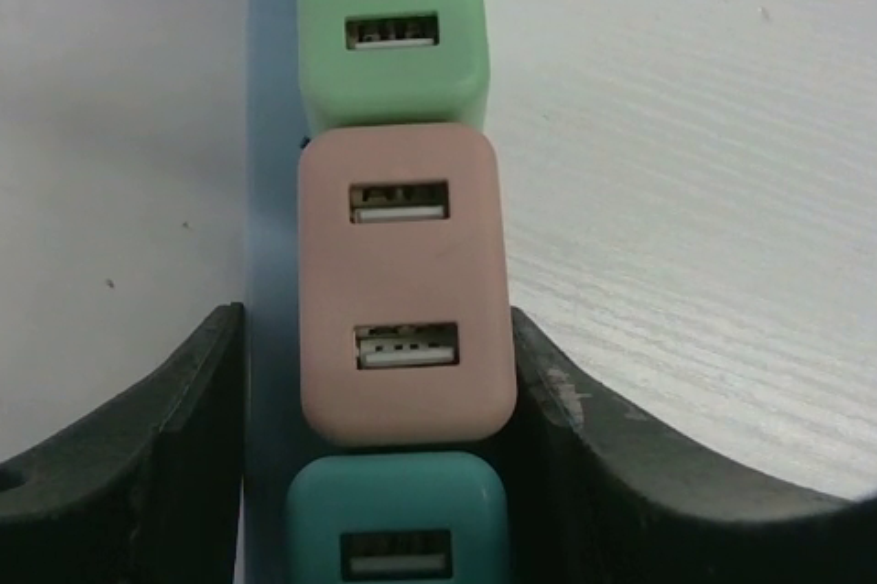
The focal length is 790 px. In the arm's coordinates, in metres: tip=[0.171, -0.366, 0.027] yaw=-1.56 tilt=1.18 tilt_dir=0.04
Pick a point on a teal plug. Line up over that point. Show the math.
Teal plug: pixel (398, 517)
Going straight down, the gripper lands at: (375, 325)
Offset right in the image ~ 0.007 m
Offset up in the image ~ -0.032 m
Image right, in the arm's axes = (cos(yaw), sin(yaw)) = (cos(-1.56), sin(-1.56)) = (0.011, -1.000)
Image up, in the arm's axes = (-sin(yaw), cos(yaw)) = (1.000, 0.011)
Move = offset right * image right + offset up * image up = 0.007 * (0.011, -1.000) + (-0.032) * (1.000, 0.011) = (-0.032, -0.007) m
New position = tip + move = (0.171, -0.366) + (-0.032, -0.007) = (0.139, -0.373) m
Length of the move = sqrt((-0.032)**2 + (-0.007)**2) = 0.033 m
Lined up before moving (within 0.02 m)? 0.033 >= 0.02, so no
